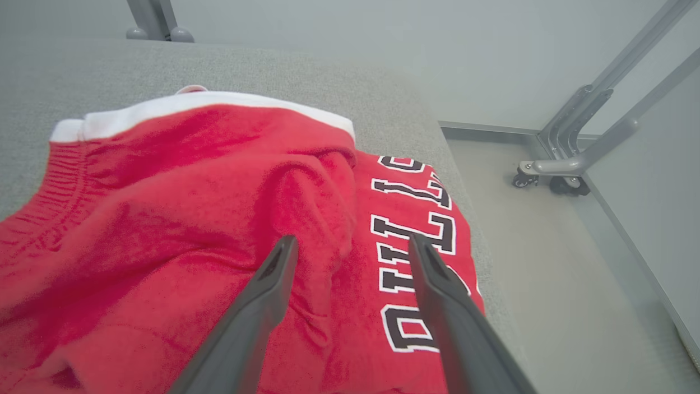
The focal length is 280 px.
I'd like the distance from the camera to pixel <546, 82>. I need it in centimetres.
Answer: The camera is separated from pixel <546, 82> by 65.2 centimetres.
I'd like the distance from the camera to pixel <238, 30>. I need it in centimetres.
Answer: The camera is separated from pixel <238, 30> by 54.2 centimetres.
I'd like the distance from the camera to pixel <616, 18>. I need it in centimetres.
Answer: The camera is separated from pixel <616, 18> by 54.6 centimetres.
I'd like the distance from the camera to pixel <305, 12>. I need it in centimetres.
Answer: The camera is separated from pixel <305, 12> by 52.5 centimetres.
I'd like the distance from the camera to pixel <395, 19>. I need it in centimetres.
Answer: The camera is separated from pixel <395, 19> by 54.3 centimetres.
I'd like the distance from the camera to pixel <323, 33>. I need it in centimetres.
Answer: The camera is separated from pixel <323, 33> by 55.5 centimetres.
